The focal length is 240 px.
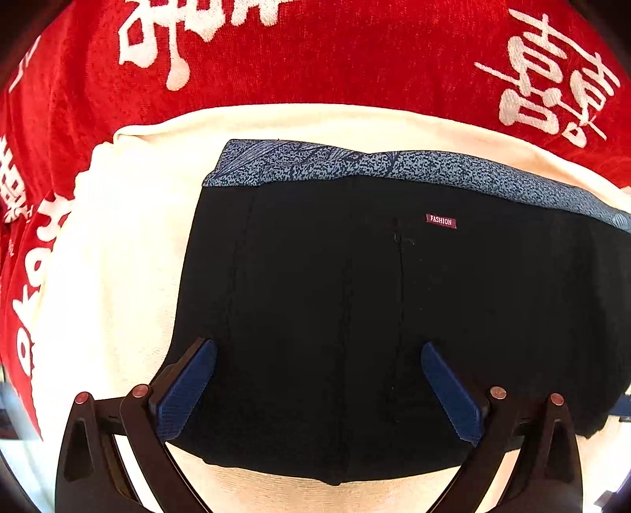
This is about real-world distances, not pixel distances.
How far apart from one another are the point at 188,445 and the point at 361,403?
9.6 cm

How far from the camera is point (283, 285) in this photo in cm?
12.0

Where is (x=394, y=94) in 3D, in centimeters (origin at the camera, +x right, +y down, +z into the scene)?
(6.6, -15.1, 16.3)

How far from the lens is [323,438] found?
97mm

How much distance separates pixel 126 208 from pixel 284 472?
9.54 inches

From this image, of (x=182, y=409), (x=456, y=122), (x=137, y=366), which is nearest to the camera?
(x=182, y=409)

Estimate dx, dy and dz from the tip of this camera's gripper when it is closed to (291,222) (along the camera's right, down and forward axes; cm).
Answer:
(-1.4, -6.0, 0.1)

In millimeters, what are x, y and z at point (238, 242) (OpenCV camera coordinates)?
(-43, -14, 127)

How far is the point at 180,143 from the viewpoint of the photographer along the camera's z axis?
0.614ft

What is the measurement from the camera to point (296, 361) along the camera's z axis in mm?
108

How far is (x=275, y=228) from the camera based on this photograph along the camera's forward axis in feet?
0.426

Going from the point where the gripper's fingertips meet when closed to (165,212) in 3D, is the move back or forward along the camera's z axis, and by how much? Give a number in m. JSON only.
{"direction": "forward", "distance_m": 0.033}

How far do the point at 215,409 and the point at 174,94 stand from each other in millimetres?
255

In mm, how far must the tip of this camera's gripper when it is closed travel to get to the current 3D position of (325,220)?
62

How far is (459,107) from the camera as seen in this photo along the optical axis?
0.518ft

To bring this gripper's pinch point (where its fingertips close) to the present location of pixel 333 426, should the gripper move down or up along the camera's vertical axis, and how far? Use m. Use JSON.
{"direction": "down", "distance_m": 0.040}

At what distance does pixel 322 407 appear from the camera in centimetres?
10.1

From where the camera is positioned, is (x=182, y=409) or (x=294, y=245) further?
(x=294, y=245)

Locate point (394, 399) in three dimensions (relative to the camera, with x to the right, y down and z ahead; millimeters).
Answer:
(36, 62, 100)

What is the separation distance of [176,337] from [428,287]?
140 mm

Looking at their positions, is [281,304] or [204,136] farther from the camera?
[204,136]

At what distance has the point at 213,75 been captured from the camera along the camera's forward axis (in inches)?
5.75

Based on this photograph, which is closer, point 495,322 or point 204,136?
point 495,322

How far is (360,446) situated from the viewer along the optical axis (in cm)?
9.5

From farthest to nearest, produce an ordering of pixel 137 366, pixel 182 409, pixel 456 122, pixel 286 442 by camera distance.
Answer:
pixel 456 122, pixel 137 366, pixel 286 442, pixel 182 409

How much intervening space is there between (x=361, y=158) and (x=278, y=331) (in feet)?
0.376

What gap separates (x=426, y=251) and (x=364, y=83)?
5.91 inches
